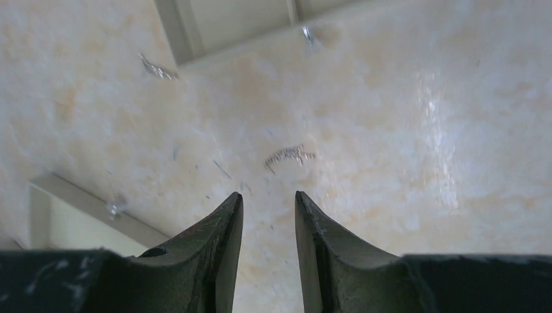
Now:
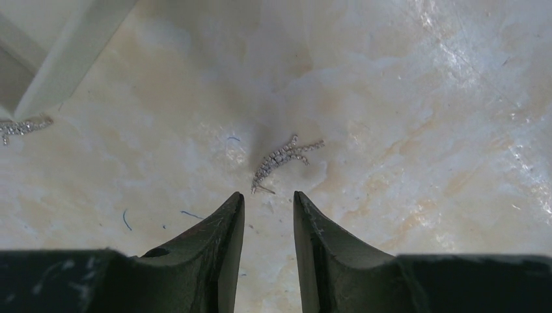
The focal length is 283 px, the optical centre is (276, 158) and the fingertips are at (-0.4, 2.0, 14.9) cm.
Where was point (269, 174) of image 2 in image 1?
[278, 161]
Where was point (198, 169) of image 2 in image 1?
[241, 140]
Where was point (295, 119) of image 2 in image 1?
[305, 136]
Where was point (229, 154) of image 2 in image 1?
[262, 140]
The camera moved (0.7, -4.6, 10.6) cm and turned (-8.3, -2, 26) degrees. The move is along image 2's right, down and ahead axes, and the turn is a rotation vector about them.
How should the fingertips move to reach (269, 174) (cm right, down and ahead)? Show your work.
Same point in image 1: (278, 161)
Lens distortion: small
Without the rotation = (278, 161) rotated by (8.3, 2, -26) degrees = (280, 118)
Parallax in y = 118 − 174 = -56 px
Pixels from centre = 118 − 158 = -40 px
Depth = (focal length × move down − pixels from centre × move ahead) ÷ parallax = (283 × (-4.6) − (-40) × 10.6) ÷ (-56) = (-1301.8 − (-424)) ÷ (-56) = -877.8 ÷ (-56) = 15.7 cm
Right of the camera = (x − centre x) × depth ÷ focal length = (269 − 276) × 15.7 ÷ 283 = -0.4 cm
Down from the camera = (y − centre y) × depth ÷ focal length = (174 − 158) × 15.7 ÷ 283 = 0.9 cm
Offset = (right, down, depth) − fingertips = (-0.4, 0.9, 15.7) − (-0.4, 2.0, 14.9) = (0.0, -1.1, 0.8) cm
Between the fingers? maybe
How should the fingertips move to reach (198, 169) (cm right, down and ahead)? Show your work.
Same point in image 1: (241, 140)
Lens distortion: small
Without the rotation = (241, 140) rotated by (8.3, 2, -26) degrees = (237, 115)
Parallax in y = 115 − 169 = -54 px
Pixels from centre = 115 − 158 = -43 px
Depth = (focal length × move down − pixels from centre × move ahead) ÷ parallax = (283 × (-4.6) − (-43) × 10.6) ÷ (-54) = (-1301.8 − (-455.8)) ÷ (-54) = -846 ÷ (-54) = 15.7 cm
Right of the camera = (x − centre x) × depth ÷ focal length = (198 − 276) × 15.7 ÷ 283 = -4.3 cm
Down from the camera = (y − centre y) × depth ÷ focal length = (169 − 158) × 15.7 ÷ 283 = 0.6 cm
Offset = (right, down, depth) − fingertips = (-4.3, 0.6, 15.7) − (-0.4, 2.0, 14.9) = (-3.9, -1.4, 0.8) cm
Between the fingers? no
